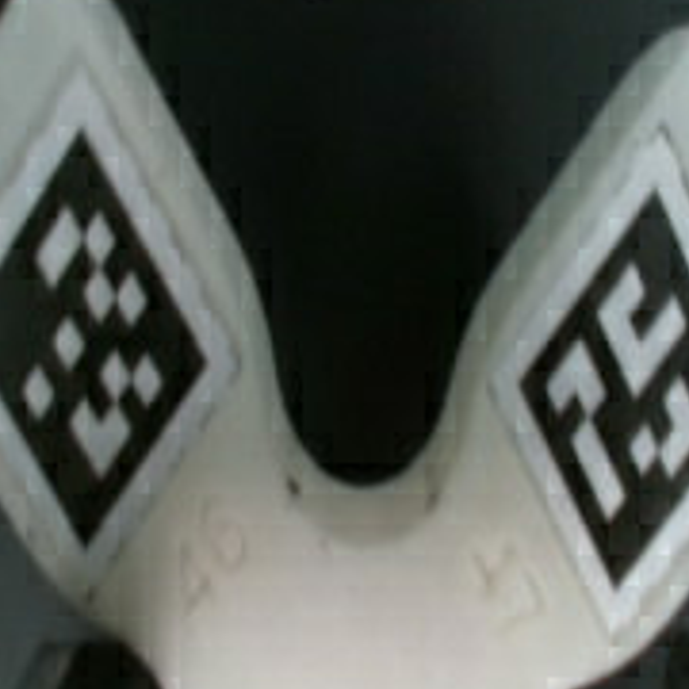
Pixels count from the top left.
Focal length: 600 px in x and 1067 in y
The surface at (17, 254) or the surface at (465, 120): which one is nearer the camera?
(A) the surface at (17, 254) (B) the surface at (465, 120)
A
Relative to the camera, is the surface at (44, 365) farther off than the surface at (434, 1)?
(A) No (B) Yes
A
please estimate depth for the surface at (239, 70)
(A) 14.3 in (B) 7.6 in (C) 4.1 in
C
